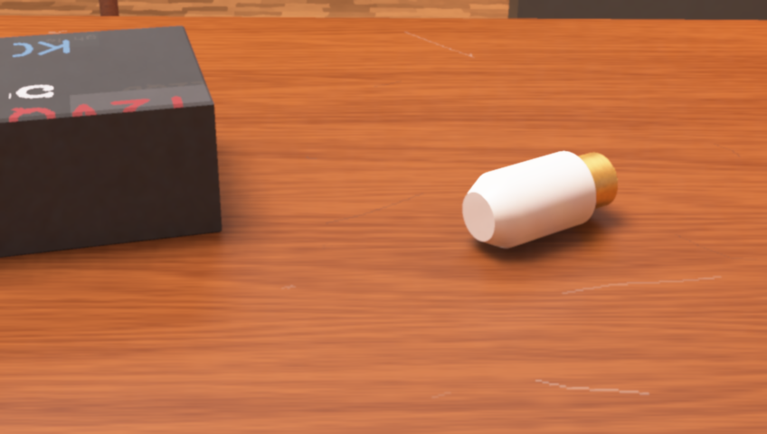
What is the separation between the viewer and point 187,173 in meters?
0.294

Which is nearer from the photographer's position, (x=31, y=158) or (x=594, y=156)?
(x=31, y=158)

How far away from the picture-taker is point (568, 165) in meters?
0.300

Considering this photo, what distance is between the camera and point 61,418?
9.03 inches

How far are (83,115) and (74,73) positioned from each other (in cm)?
3.2

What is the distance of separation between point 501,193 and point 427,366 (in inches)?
2.44

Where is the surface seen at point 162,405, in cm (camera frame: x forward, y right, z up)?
(23.4, -4.9, -4.2)

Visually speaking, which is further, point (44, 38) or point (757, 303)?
point (44, 38)

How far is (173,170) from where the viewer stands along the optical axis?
0.961ft

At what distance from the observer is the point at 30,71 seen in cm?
30.6

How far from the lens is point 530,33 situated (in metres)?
0.483

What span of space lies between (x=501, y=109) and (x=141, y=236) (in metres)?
0.157

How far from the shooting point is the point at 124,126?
0.929ft

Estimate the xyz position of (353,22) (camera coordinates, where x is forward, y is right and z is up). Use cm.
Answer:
(49.4, -1.4, 9.2)

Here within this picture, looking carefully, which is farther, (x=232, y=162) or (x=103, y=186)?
(x=232, y=162)

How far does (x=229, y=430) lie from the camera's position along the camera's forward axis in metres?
0.226

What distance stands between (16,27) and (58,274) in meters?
0.233

